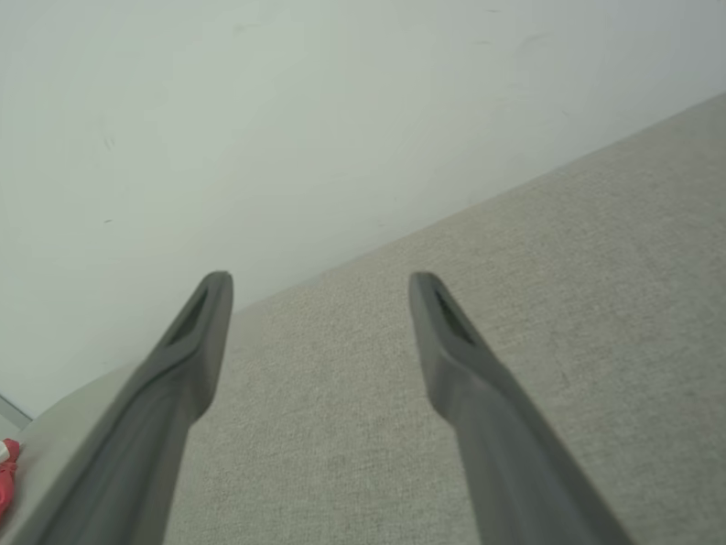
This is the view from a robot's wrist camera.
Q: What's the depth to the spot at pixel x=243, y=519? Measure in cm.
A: I'd estimate 27.3 cm.
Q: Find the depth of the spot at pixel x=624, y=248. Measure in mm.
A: Somewhere near 295 mm.
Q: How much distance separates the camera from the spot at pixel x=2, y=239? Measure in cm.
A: Depth: 73.1 cm.
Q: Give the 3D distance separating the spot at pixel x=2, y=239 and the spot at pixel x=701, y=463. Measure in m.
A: Close to 0.960 m.
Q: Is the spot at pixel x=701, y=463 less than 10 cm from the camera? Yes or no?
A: no
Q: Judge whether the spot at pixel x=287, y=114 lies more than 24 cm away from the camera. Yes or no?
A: yes
